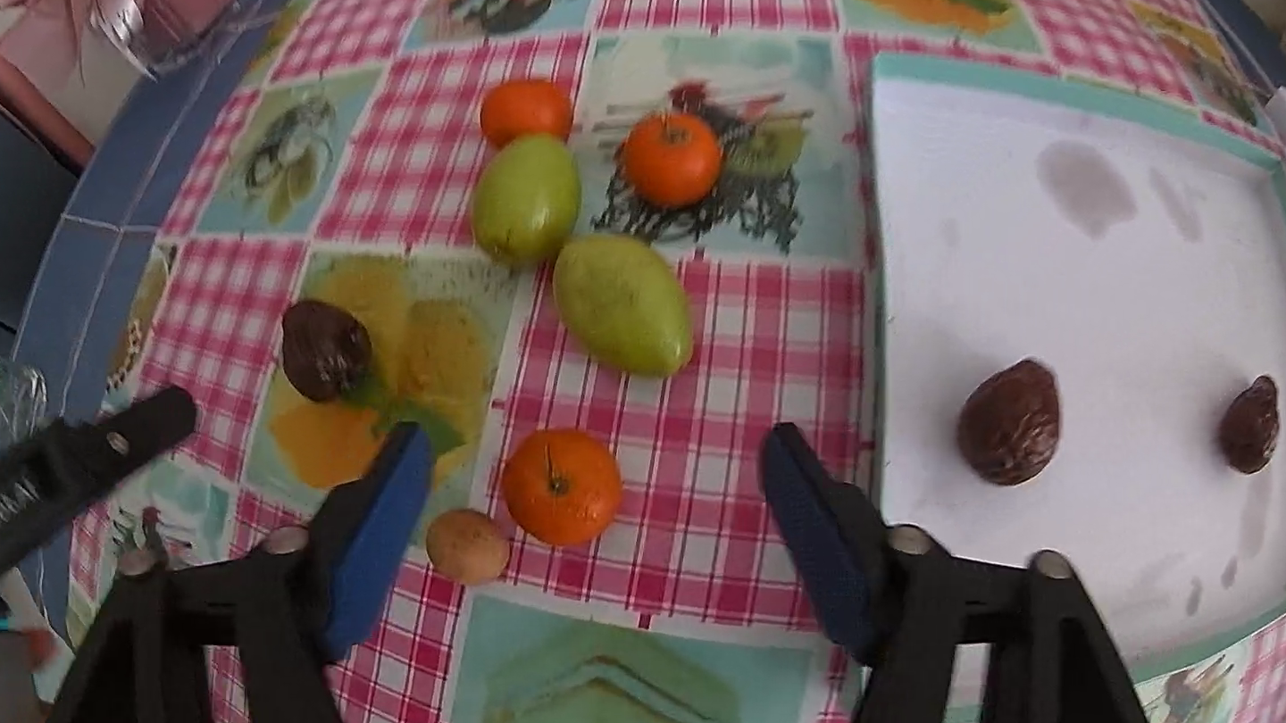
width of the orange at (561, 486) - 3.5 centimetres.
the tray at (1048, 252) / the orange at (561, 486) distance - 20.0 centimetres.
camera range to the tray at (1048, 252) - 15.9 centimetres.
estimated depth of the small tan round fruit at (467, 546) - 15.2 centimetres.
